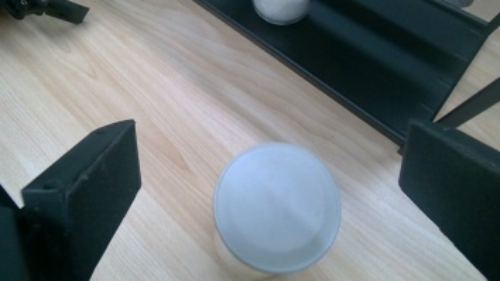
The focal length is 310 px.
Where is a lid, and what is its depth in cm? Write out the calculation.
Pixel: (277, 205)
Opposite edges: (213, 208), (341, 208)
Size in the image = 341 - 213 = 128 px
True size: about 5.8 cm
Depth = focal length * true size / size in the image = 310 * 5.8 / 128 = 14.0 cm
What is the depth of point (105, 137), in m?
0.081
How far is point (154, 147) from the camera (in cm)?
29.9
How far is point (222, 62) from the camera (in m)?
0.348
